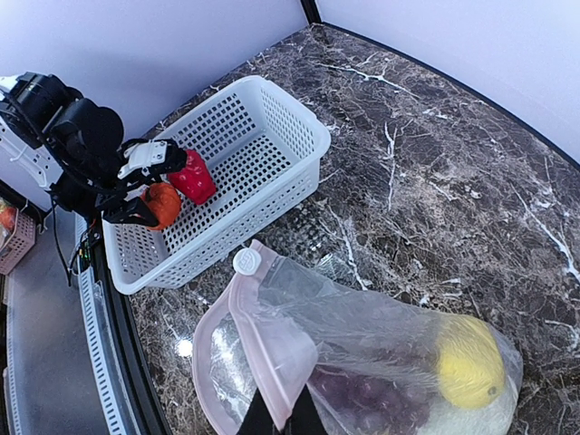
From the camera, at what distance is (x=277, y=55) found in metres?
0.71

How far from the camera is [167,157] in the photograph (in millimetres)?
382

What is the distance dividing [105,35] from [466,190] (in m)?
0.80

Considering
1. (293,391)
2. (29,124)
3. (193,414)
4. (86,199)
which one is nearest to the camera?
(293,391)

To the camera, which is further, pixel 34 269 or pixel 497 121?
pixel 34 269

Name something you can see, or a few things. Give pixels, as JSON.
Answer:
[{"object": "pinkish zipper", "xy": [246, 263]}]

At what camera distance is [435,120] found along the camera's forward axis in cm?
45.2

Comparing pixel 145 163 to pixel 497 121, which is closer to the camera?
pixel 145 163

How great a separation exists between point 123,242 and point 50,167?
0.818 feet

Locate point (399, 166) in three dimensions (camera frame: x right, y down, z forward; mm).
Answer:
(174, -77, 433)

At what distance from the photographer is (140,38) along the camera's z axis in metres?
0.62

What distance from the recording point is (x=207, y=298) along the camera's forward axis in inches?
17.08

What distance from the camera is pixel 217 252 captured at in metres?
0.43

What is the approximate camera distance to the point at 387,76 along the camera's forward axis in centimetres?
54.1

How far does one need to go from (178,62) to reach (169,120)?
0.16m

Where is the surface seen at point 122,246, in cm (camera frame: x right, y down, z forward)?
(-24.0, 4.2, 42.8)

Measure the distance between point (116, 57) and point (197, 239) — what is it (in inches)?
22.79

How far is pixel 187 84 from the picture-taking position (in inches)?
29.89
